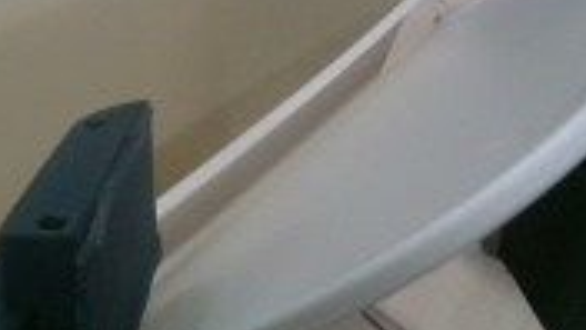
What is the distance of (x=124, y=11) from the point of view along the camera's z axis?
0.202 meters

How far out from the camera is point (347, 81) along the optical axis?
0.176m

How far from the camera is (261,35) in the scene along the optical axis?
23.3 centimetres

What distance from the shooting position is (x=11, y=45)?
0.568ft

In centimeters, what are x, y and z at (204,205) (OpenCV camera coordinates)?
(-1.6, 0.7, 12.7)

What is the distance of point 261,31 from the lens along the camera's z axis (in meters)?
0.233

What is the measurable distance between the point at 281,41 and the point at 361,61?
0.196ft

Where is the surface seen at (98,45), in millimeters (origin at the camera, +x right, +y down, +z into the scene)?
(-55, -34, 199)

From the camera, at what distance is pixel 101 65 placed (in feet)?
0.666

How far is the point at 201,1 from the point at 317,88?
0.079 meters

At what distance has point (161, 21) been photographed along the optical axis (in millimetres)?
216

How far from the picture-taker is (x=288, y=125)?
0.151 metres

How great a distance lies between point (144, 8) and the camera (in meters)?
0.208

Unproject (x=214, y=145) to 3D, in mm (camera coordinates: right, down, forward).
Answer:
(-28, -7, 253)
